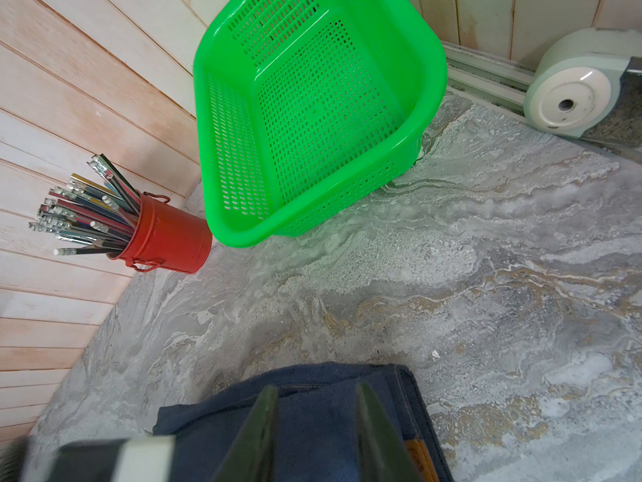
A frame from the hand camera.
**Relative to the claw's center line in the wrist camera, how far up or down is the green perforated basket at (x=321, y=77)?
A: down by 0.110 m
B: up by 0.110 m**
B

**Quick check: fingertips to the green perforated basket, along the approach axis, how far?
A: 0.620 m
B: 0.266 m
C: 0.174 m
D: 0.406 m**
D

